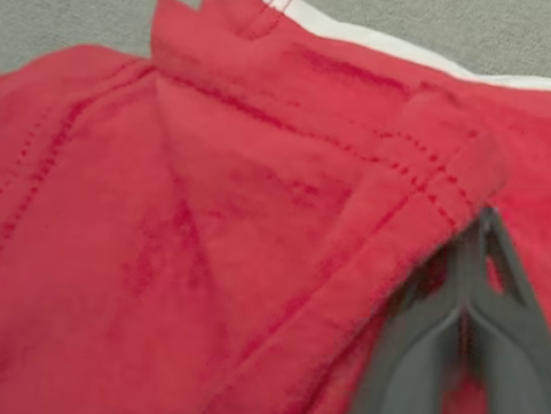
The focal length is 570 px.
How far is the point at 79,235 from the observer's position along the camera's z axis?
0.12m

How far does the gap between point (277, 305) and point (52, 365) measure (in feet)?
0.14

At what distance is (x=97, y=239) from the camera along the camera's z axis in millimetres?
118

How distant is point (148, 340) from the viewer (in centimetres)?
11.0

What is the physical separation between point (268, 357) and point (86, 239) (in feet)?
0.17

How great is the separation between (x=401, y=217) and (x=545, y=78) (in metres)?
0.16

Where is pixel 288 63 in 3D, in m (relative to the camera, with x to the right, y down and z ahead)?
(0.003, -0.029, 0.119)

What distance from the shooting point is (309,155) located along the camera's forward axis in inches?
4.08

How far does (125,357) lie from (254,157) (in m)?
0.04

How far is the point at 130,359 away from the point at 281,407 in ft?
0.13

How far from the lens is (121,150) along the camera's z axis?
0.13 metres

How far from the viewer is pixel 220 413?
0.270 feet

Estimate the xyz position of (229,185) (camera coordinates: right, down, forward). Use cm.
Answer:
(-0.8, -0.4, 10.9)

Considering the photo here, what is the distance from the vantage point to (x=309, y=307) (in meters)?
0.08

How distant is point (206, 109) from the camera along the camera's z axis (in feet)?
0.40

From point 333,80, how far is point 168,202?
0.130ft

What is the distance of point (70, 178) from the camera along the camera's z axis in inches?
4.86

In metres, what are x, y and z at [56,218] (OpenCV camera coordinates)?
(-0.039, 0.002, 0.120)
